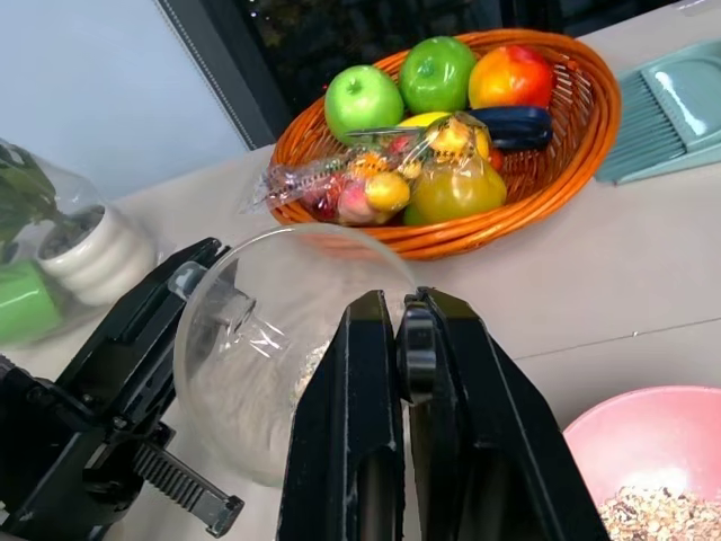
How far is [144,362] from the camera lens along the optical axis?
0.494 feet

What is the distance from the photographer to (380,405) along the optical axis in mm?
63

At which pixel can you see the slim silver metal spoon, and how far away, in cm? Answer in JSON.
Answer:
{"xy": [416, 355], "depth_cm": 6.9}

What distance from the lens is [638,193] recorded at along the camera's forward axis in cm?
32.5

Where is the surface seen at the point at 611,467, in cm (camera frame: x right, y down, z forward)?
(12.1, 9.2, 20.7)

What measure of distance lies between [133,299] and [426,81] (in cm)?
31.6

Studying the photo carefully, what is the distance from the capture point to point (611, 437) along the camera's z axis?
8.06 inches

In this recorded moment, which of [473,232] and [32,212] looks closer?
[473,232]

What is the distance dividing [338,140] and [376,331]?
35.9 cm

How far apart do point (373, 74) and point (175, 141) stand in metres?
0.475

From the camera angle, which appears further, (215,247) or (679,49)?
(679,49)

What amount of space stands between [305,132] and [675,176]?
0.983 feet

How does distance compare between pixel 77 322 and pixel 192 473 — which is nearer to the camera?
pixel 192 473

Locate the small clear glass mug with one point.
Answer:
(283, 351)

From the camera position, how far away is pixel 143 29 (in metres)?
0.625

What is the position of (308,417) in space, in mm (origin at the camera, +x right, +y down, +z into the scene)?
(-7, 21, 66)

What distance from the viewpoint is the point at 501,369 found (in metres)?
0.070

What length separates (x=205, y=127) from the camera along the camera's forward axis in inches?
28.56

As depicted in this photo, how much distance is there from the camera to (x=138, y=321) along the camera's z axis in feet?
0.503
